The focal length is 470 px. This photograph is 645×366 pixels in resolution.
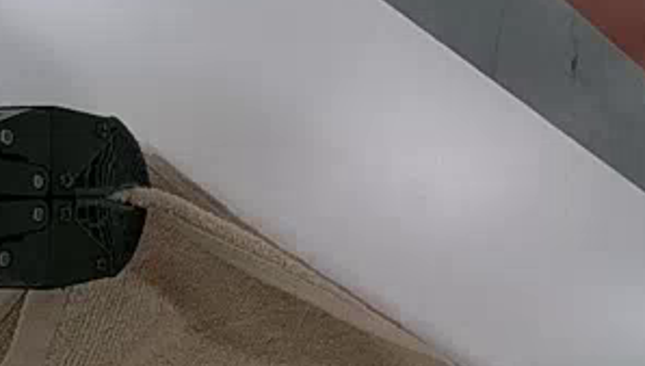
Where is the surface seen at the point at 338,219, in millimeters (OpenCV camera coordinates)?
(10, 23, 296)

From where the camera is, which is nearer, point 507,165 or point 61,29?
point 61,29

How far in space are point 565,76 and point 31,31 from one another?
6.755 feet

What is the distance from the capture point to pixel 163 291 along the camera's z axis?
232mm

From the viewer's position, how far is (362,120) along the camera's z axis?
32.3 centimetres

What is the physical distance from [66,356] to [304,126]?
18.1 centimetres

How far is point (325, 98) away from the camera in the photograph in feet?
1.03

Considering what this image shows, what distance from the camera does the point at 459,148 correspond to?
1.187 ft

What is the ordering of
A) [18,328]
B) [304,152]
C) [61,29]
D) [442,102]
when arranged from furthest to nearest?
1. [442,102]
2. [304,152]
3. [61,29]
4. [18,328]

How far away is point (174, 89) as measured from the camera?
0.865 feet

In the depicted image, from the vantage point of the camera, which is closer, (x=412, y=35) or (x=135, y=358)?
(x=135, y=358)

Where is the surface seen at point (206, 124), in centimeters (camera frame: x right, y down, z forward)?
(-6.7, -3.3, 26.8)

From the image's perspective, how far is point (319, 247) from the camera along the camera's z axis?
0.28m

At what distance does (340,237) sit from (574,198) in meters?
0.24

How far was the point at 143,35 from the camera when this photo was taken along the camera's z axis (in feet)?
0.86

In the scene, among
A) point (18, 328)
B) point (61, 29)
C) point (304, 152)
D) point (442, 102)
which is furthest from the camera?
point (442, 102)

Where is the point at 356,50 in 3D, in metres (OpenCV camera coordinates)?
(0.023, -0.093, 0.335)

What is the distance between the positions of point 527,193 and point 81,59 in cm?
33.5

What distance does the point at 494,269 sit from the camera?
0.35m

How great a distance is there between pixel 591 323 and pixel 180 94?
36.7 cm

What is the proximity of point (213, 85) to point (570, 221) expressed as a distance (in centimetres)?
31.8

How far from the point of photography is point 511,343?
1.119ft

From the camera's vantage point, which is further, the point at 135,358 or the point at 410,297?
the point at 410,297
